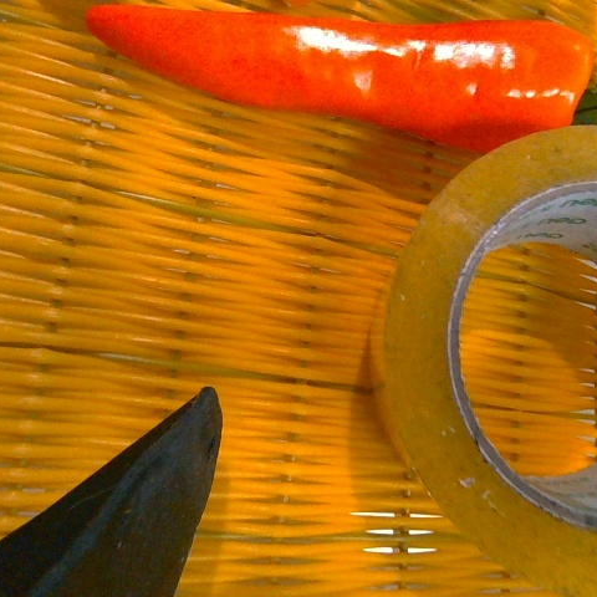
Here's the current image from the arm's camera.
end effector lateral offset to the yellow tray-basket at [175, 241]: left by 6.4 centimetres
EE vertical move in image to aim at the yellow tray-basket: up
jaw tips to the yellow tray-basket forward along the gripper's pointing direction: 5.3 centimetres
